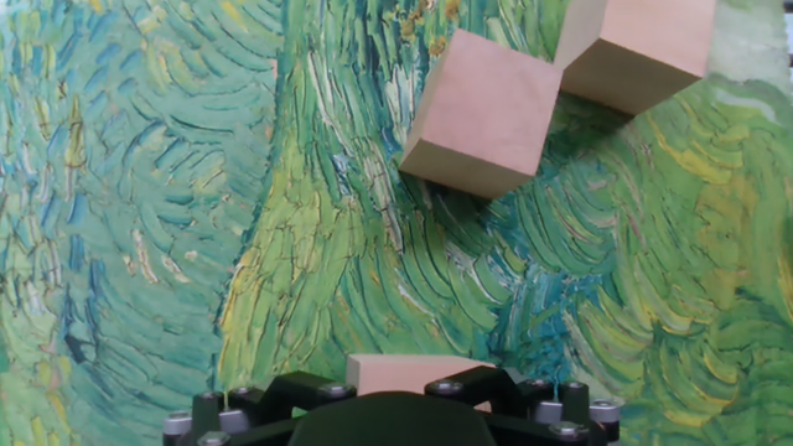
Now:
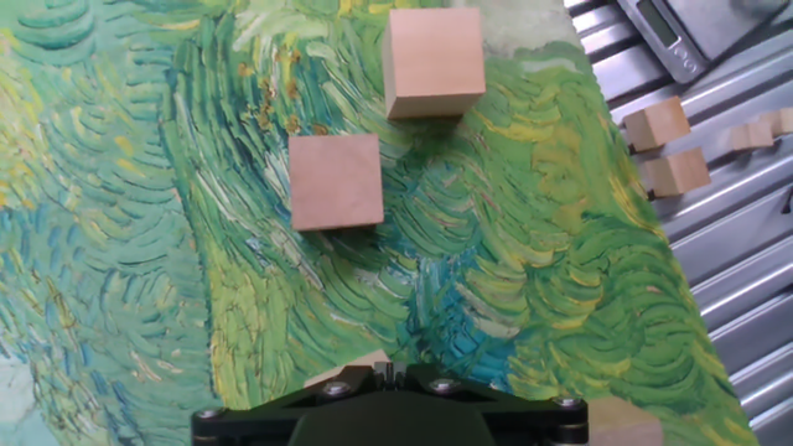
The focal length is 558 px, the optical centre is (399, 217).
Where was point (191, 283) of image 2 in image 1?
[247, 177]
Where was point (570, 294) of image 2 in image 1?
[697, 381]
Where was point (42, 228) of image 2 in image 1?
[98, 39]
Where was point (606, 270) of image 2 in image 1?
[746, 369]
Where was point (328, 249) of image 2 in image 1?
[426, 206]
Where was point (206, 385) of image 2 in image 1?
[210, 312]
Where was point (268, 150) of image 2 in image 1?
[399, 63]
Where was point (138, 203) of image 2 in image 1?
[225, 59]
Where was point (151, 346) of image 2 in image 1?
[164, 233]
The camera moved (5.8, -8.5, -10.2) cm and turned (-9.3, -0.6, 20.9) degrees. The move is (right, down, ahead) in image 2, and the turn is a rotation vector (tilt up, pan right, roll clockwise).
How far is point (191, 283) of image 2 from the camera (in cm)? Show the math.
In image 1: (247, 177)
Lens distortion: small
Without the rotation = (247, 177) rotated by (9.3, 0.6, -20.9) degrees = (230, 144)
Parallax in y = 144 - 283 = -139 px
Pixels from centre = 144 - 217 = -73 px
Depth = (focal length * move down - pixels from centre * move ahead) / parallax = (558 * (-8.5) - (-73) * (-10.2)) / (-139) = (-4743 - 744.6) / (-139) = -5487.6 / (-139) = 39.5 cm
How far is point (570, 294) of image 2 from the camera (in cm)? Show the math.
In image 1: (697, 381)
Lens distortion: small
Without the rotation = (697, 381) rotated by (9.3, 0.6, -20.9) degrees = (721, 174)
Parallax in x = 721 - 570 = 151 px
Pixels from centre = 721 - 399 = 322 px
Depth = (focal length * move right - pixels from centre * move ahead) / parallax = (558 * 5.8 - 322 * (-10.2)) / 151 = (3236.4 - (-3284.4)) / 151 = 6520.8 / 151 = 43.2 cm
